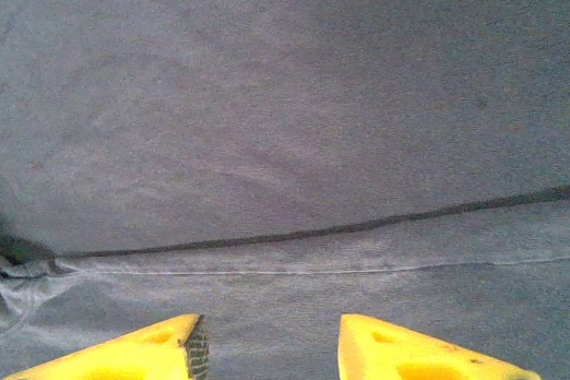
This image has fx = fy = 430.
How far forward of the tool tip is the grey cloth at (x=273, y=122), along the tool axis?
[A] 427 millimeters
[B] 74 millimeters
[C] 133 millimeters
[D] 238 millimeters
C
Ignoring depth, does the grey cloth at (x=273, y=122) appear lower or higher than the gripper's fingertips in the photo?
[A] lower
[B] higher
B
